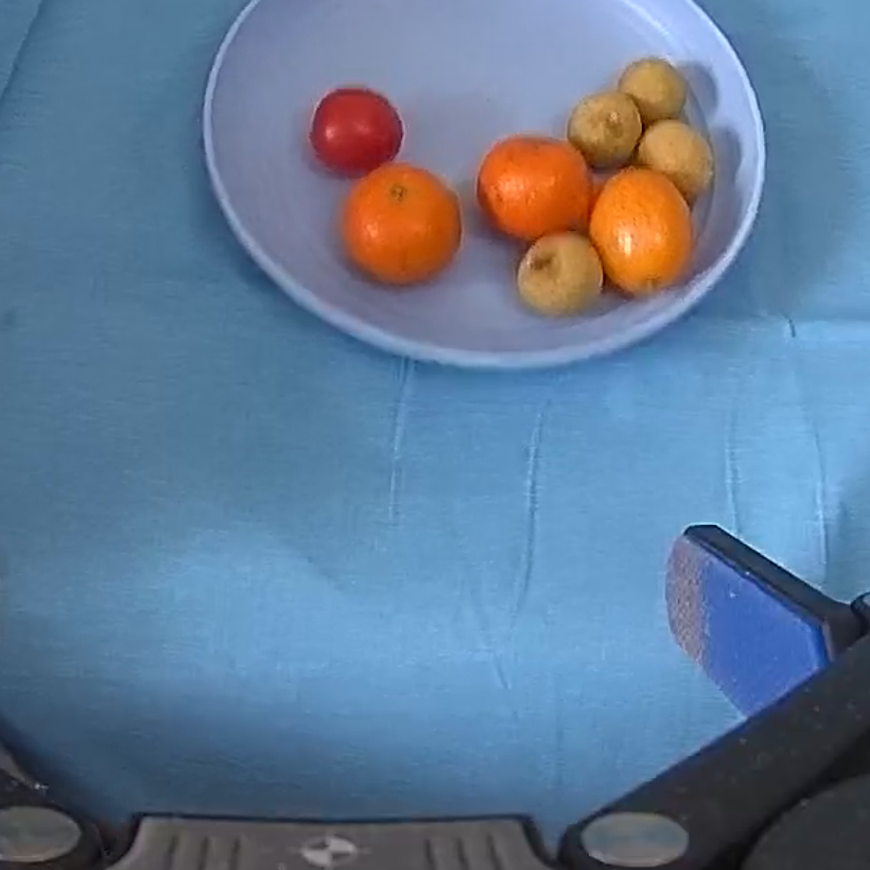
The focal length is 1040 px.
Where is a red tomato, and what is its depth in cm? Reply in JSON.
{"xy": [354, 128], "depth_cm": 33.8}
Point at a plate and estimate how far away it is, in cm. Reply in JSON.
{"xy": [486, 21], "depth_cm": 37.9}
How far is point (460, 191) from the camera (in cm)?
34.7
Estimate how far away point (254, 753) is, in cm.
27.1
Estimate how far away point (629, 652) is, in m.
0.273
